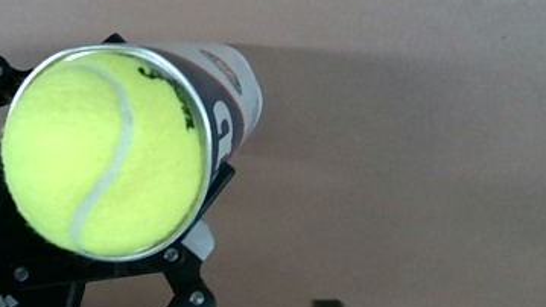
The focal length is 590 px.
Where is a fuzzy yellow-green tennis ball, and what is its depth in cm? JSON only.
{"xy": [102, 149], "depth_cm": 17.7}
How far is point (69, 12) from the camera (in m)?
0.41
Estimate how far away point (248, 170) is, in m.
0.40
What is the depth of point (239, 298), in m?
0.41
